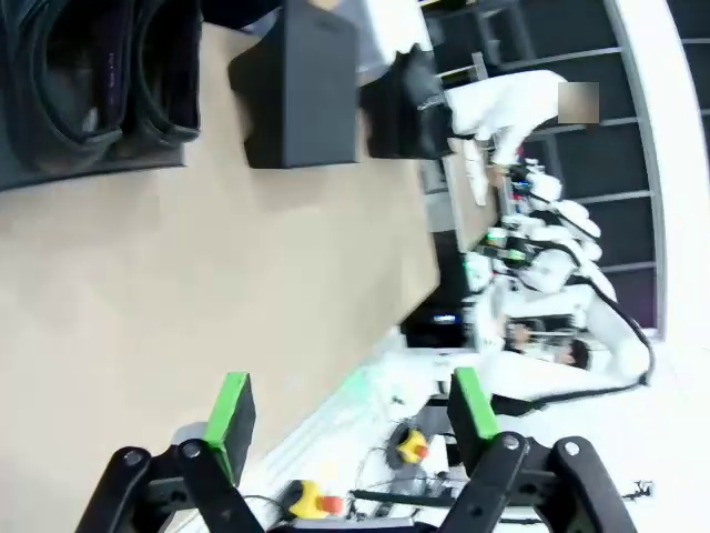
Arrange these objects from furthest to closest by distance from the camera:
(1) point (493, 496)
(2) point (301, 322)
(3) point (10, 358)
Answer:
1. (2) point (301, 322)
2. (3) point (10, 358)
3. (1) point (493, 496)

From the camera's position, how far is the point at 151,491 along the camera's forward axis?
85 millimetres

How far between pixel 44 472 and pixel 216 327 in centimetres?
26.1

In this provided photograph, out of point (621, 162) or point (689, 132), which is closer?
point (689, 132)

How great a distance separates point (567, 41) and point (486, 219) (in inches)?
105.75

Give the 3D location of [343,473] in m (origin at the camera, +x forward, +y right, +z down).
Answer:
(0.891, -0.027, 0.485)

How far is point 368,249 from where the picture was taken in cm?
81.8

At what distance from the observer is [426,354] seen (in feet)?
3.555

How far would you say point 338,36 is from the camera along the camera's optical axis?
554mm

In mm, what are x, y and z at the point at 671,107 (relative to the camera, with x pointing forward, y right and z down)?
(2822, 3120, -1626)

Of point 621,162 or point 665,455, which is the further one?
point 621,162

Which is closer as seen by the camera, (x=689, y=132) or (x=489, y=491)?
(x=489, y=491)

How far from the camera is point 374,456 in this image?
103.4 cm

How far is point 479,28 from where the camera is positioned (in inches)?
149.45

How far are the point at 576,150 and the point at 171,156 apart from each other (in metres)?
4.394

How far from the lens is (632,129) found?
10.867ft

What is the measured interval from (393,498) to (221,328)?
581 millimetres

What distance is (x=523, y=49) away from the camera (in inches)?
144.34

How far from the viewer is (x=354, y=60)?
61.4 centimetres

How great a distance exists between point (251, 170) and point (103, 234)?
9.61 inches

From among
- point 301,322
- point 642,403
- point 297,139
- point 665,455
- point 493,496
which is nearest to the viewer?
point 493,496

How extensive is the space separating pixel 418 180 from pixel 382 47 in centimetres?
40.4

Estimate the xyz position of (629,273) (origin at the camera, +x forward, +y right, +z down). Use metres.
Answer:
(3.640, 2.968, 0.012)
